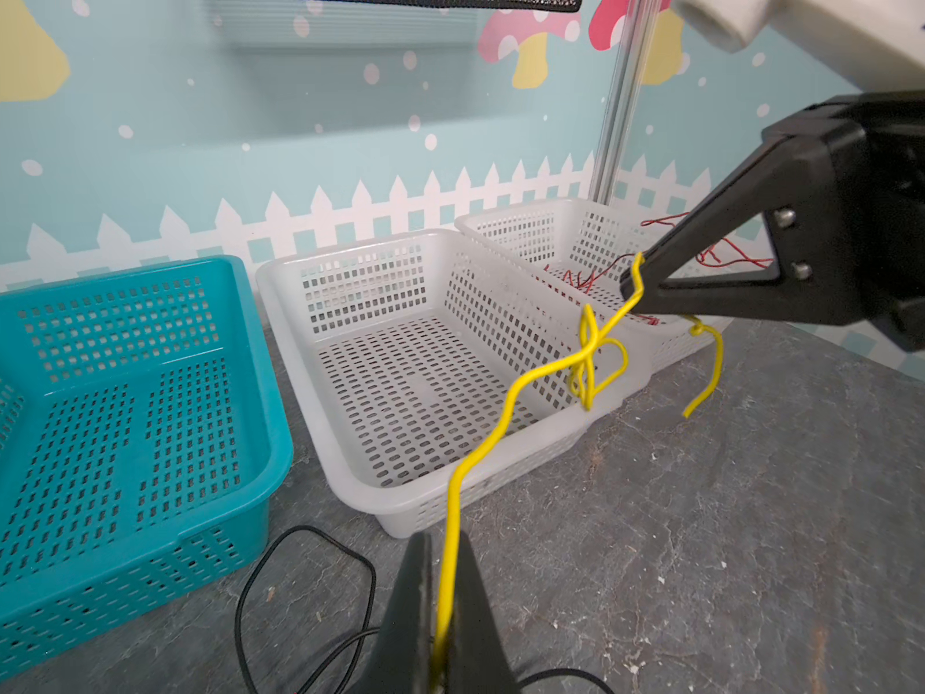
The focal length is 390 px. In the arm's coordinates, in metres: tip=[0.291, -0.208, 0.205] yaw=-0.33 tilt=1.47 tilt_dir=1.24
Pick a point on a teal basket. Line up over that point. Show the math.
Teal basket: at (81, 444)
Spot straight below the gripper: below the picture
Error right in the picture ≈ -0.332 m
Error up in the picture ≈ 0.211 m
Picture right, in the arm's axes = (cos(yaw), sin(yaw)) = (cos(-0.33), sin(-0.33)) = (0.946, -0.324)
Picture up, in the arm's axes = (-sin(yaw), cos(yaw)) = (0.324, 0.946)
Move = error right × picture right + error up × picture up = -0.332 × (0.946, -0.324) + 0.211 × (0.324, 0.946) = (-0.246, 0.307) m
New position = tip + move = (0.291, -0.208) + (-0.246, 0.307) = (0.045, 0.099) m
Length of the move = √((-0.246)² + 0.307²) = 0.393 m
Lined up to begin with (within 0.02 m)? 0.393 ≥ 0.02, so no
